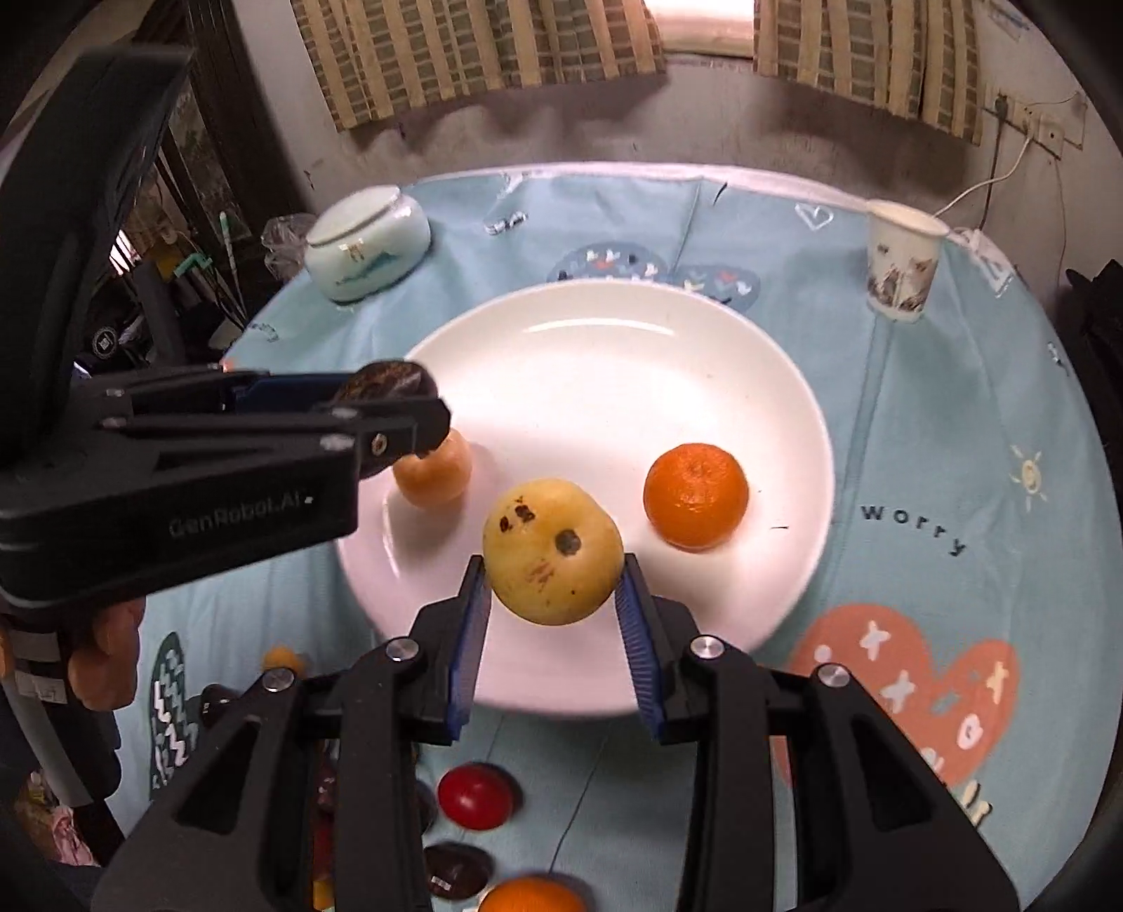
how far and which way, in camera directions (left/right, up/down, forward/back), is the spotted yellow fruit @ (552,560) from the small tan fruit @ (434,477)?
0.058 m right, then 0.014 m down, then 0.108 m back
Looking at the gripper camera image, is the spotted yellow fruit @ (552,560) narrower than 0.02 m? (Y/N)
N
